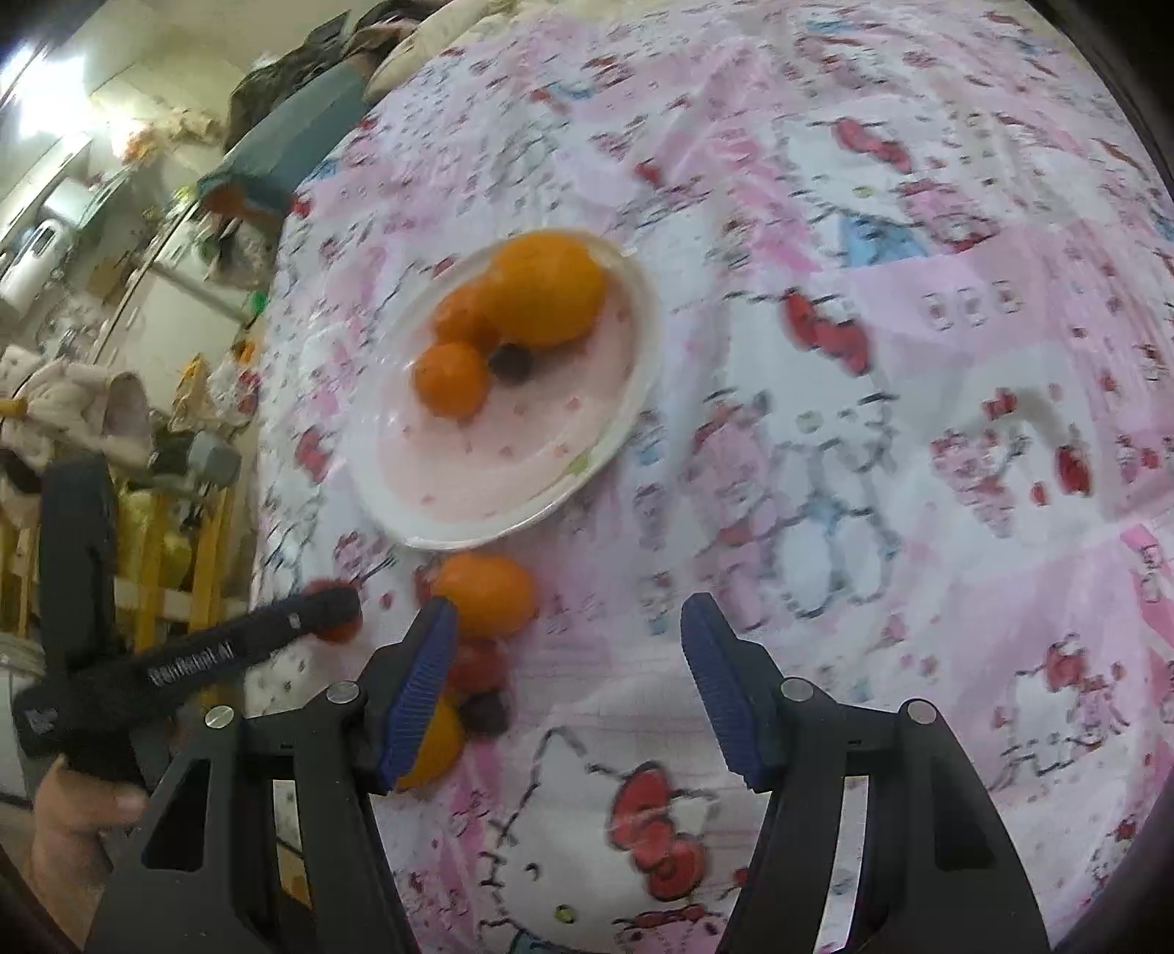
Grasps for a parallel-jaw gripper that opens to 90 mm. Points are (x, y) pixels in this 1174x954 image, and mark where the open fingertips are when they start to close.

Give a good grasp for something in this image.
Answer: [[476, 338], [608, 243]]

